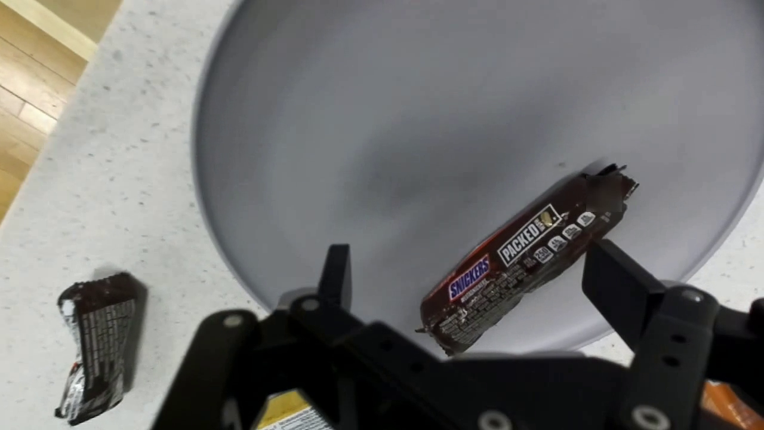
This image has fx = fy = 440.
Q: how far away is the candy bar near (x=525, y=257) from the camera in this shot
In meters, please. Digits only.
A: 0.216
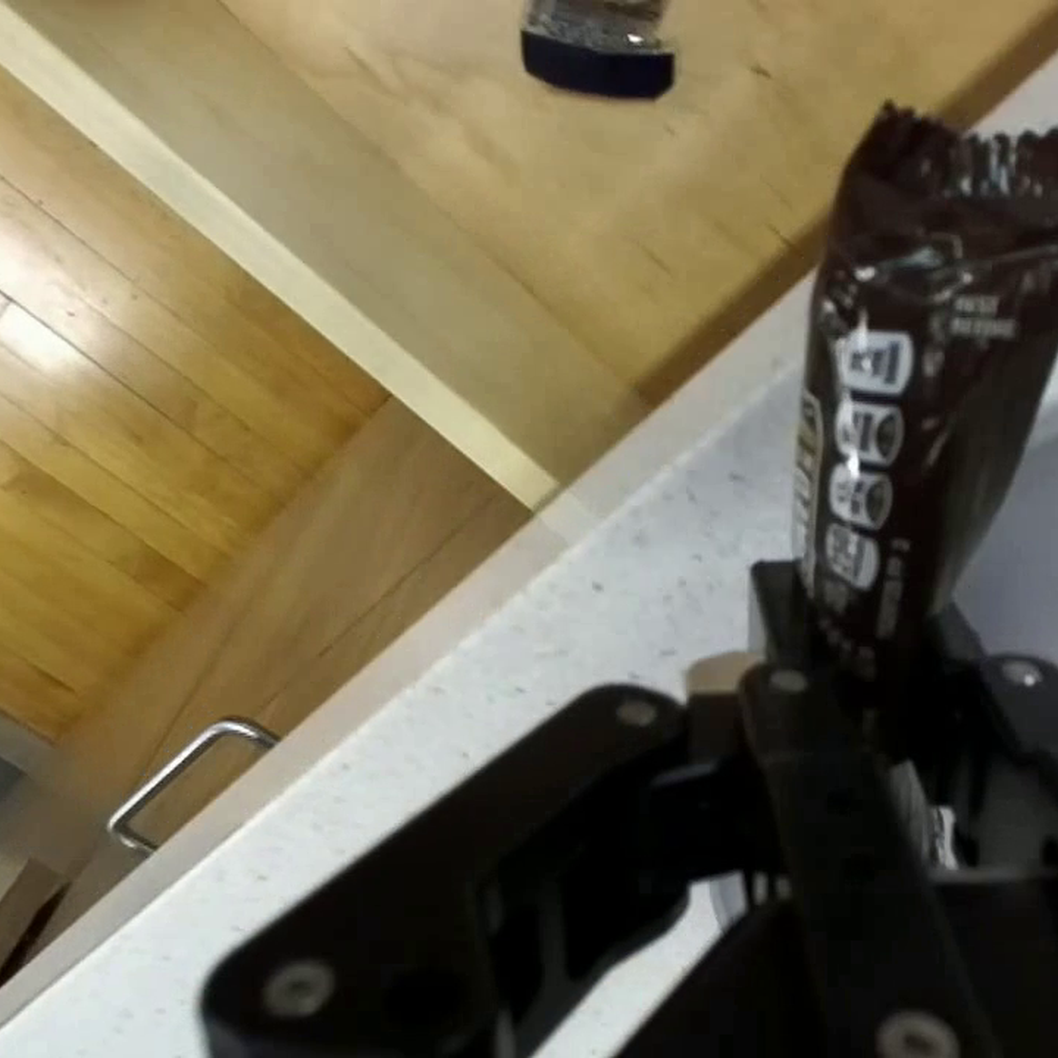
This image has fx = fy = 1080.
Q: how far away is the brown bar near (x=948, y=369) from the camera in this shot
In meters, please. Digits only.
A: 0.115
